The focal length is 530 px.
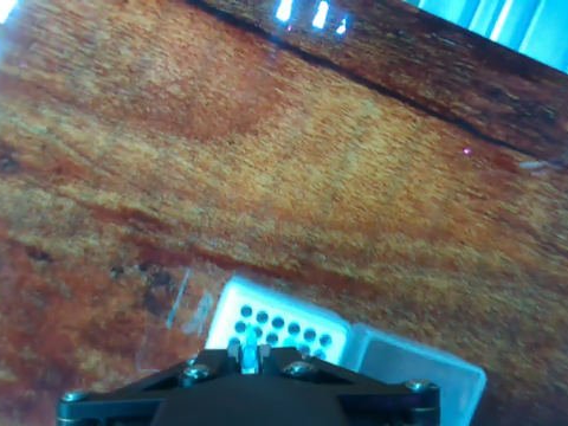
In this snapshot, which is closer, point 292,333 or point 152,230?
point 292,333

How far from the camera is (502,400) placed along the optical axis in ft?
1.284

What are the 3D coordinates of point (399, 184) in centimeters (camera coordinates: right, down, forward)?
(8.2, -2.1, 38.5)

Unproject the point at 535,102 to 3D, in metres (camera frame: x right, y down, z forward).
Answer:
(0.177, -0.078, 0.389)

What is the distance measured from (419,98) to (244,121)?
12.5cm

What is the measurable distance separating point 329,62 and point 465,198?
0.448ft

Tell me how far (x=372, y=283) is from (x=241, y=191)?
114mm

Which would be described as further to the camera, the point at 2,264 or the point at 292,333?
the point at 2,264

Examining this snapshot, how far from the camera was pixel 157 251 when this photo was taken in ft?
1.236

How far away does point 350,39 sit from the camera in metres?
0.380

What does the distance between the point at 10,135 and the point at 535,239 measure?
0.379m

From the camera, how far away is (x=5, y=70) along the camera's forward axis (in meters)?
0.368

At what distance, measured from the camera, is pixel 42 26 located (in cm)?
36.8

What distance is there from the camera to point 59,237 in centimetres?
37.3

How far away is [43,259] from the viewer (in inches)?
14.66

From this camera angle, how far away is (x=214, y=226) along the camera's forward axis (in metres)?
0.378

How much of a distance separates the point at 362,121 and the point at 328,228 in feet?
0.263

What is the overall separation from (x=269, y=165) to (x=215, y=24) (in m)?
0.106

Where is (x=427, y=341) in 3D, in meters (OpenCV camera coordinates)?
(0.102, 0.091, 0.388)

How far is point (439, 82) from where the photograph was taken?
1.261 feet

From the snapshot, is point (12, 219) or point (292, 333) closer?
point (292, 333)
